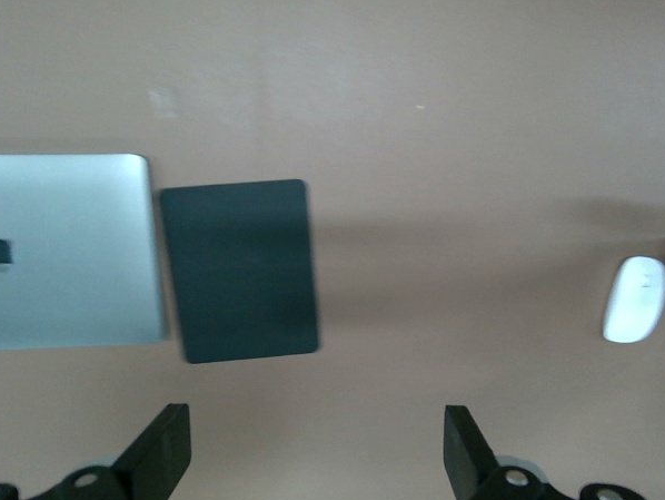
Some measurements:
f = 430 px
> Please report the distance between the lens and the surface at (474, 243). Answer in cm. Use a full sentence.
The surface at (474, 243) has a depth from the camera of 50.0 centimetres.
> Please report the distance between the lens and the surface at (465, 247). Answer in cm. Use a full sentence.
The surface at (465, 247) has a depth from the camera of 50.0 centimetres.
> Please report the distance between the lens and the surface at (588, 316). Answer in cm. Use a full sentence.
The surface at (588, 316) has a depth from the camera of 53.4 centimetres.
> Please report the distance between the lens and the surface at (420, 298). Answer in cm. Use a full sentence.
The surface at (420, 298) has a depth from the camera of 51.5 centimetres.
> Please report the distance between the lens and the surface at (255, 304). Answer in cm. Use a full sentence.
The surface at (255, 304) has a depth from the camera of 50.2 centimetres.
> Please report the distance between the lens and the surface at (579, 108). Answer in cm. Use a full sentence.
The surface at (579, 108) has a depth from the camera of 46.5 centimetres.
